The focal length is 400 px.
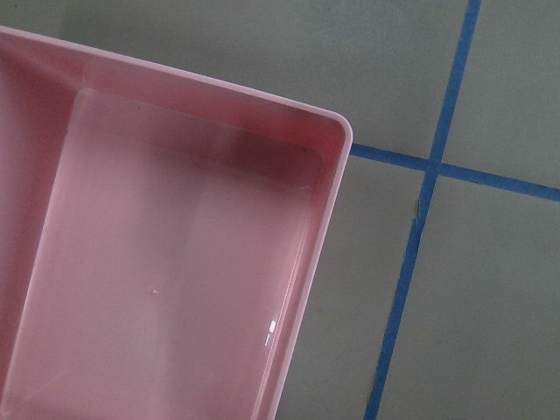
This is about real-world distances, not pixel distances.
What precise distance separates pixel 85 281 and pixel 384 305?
260 mm

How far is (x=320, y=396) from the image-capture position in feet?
1.144

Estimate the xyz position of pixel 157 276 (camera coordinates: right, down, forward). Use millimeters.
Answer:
(-107, 58, 351)

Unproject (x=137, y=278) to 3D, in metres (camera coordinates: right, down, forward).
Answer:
(-0.124, 0.061, 0.352)

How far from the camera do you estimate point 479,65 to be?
333mm

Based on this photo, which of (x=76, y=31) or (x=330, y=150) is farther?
(x=76, y=31)

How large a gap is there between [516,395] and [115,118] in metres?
0.413

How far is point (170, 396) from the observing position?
353 mm

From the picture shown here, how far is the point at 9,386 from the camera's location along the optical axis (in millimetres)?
359

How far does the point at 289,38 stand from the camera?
34.2 cm

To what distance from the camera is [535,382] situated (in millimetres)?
338

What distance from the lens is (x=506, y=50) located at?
1.089 feet

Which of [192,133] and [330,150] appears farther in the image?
[192,133]

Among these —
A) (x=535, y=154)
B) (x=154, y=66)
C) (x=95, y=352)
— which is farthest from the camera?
(x=95, y=352)

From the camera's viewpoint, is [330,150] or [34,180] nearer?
[330,150]

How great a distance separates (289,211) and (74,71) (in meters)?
0.198

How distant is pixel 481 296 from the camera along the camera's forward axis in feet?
1.111

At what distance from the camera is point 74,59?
27.2 cm

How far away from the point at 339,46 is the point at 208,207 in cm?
17.5

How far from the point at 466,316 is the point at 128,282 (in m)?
0.291

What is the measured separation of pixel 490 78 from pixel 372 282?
195mm

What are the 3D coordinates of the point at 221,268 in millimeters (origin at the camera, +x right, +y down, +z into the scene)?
(-51, 51, 348)

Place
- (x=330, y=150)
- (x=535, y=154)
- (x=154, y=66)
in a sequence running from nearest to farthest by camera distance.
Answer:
(x=154, y=66), (x=330, y=150), (x=535, y=154)
